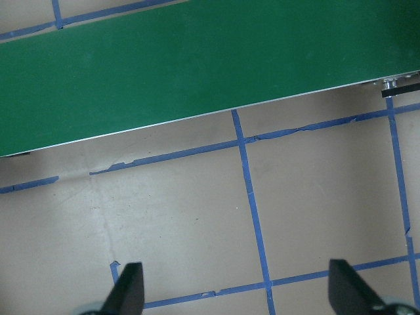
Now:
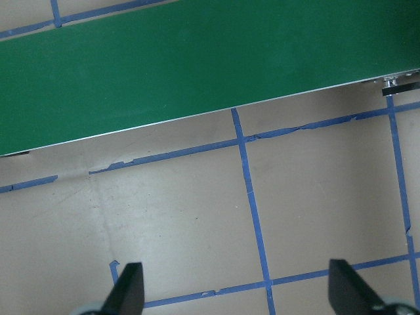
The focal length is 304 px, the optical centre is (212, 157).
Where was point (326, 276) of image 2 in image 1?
[326, 277]
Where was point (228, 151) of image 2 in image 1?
[228, 152]
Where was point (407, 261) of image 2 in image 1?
[407, 262]
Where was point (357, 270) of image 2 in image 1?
[358, 271]
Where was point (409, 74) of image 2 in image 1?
[409, 76]
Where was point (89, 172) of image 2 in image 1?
[90, 173]
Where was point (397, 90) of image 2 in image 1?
[396, 92]
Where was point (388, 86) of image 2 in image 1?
[388, 87]
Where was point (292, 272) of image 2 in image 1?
[292, 272]
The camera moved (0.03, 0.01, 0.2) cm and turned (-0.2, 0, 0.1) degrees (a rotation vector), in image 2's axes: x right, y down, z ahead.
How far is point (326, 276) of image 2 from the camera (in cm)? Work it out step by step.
Match in image 1: (326, 277)
Lens distortion: small
Corrected for the turn = (326, 277) rotated by (0.2, 0, -0.1) degrees = (326, 276)
Shift in x = 326 - 326 = 0 px, too small to triangulate
Estimated depth ≈ 50.4 cm
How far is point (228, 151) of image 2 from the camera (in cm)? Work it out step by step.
Match in image 1: (228, 152)
Lens distortion: small
Corrected for the turn = (228, 152) rotated by (0.2, 0, -0.1) degrees = (228, 151)
Shift in x = 228 - 228 = 0 px, too small to triangulate
Estimated depth ≈ 48.8 cm
